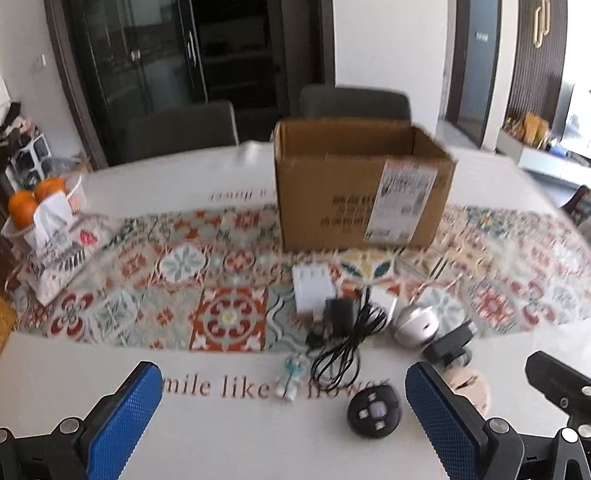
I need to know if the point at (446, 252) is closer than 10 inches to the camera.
No.
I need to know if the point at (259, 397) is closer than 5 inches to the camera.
No.
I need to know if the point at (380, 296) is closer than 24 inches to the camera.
Yes.
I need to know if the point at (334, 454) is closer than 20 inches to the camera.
Yes.
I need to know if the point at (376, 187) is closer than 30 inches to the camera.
Yes.
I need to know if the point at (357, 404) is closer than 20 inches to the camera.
Yes.
